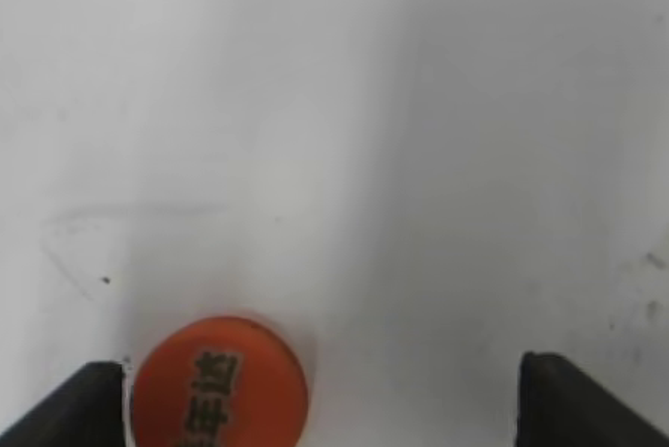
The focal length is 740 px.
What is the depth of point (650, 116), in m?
0.12
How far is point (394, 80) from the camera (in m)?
0.13
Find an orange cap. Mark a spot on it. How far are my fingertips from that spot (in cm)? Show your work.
Where the fingertips would meet: at (322, 415), depth ≈ 12.1 cm
Orange cap: at (221, 398), depth ≈ 12.0 cm
Ahead = object depth − fingertip depth = 12.0 − 12.1 = -0.1 cm
Right of the fingertips ≈ -1.6 cm
Down from the fingertips ≈ -0.3 cm
Total distance = √(ahead² + right² + down²) = √((-0.1)² + (-1.6)² + (-0.3)²) = 1.6 cm
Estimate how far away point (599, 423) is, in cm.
9.5
